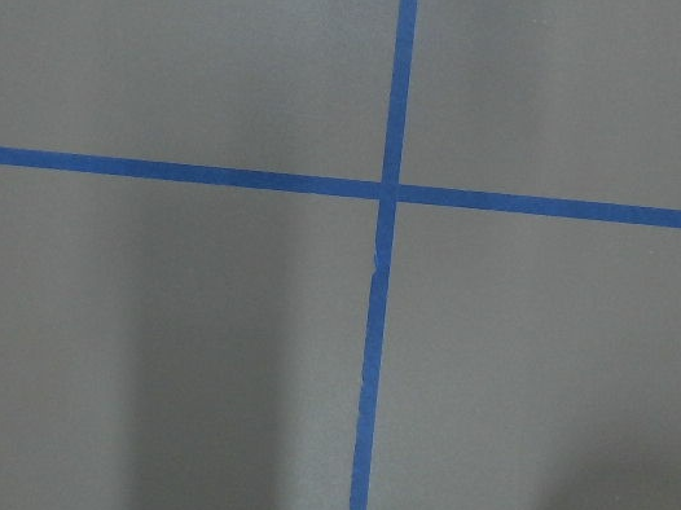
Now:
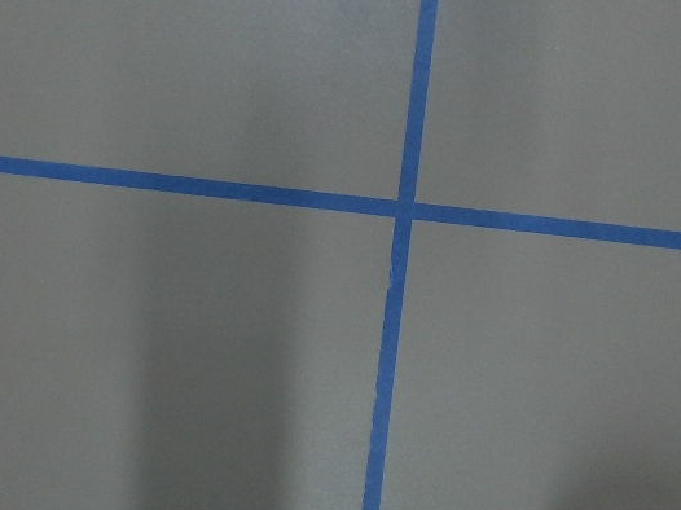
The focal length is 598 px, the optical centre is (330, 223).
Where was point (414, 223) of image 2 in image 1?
[399, 205]
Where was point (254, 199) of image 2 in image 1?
[234, 184]
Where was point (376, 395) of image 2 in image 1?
[362, 382]
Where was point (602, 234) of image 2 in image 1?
[593, 214]
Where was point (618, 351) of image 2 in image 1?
[611, 333]
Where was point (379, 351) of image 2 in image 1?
[365, 337]
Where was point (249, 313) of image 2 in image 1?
[231, 301]
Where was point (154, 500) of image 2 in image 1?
[138, 492]
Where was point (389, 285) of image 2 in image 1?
[374, 269]
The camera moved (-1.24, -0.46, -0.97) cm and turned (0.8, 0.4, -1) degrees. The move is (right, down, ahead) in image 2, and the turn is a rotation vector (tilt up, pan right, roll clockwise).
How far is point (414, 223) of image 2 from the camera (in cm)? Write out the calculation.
In image 1: (399, 205)
Lens distortion: small
Without the rotation = (399, 205) rotated by (-0.8, -0.4, 1) degrees = (395, 215)
Parallax in x = 395 - 414 = -19 px
Pixels from centre = 395 - 330 = 65 px
Depth = (focal length * move right - pixels from centre * move ahead) / parallax = (598 * (-1.24) - 65 * (-0.97)) / (-19) = (-741.52 - (-63.05)) / (-19) = -678.47 / (-19) = 35.7 cm
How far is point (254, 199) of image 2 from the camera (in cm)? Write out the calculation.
In image 1: (234, 184)
Lens distortion: small
Without the rotation = (234, 184) rotated by (-0.8, -0.4, 1) degrees = (230, 191)
Parallax in x = 230 - 254 = -24 px
Pixels from centre = 230 - 330 = -100 px
Depth = (focal length * move right - pixels from centre * move ahead) / parallax = (598 * (-1.24) - (-100) * (-0.97)) / (-24) = (-741.52 - 97) / (-24) = -838.52 / (-24) = 34.9 cm
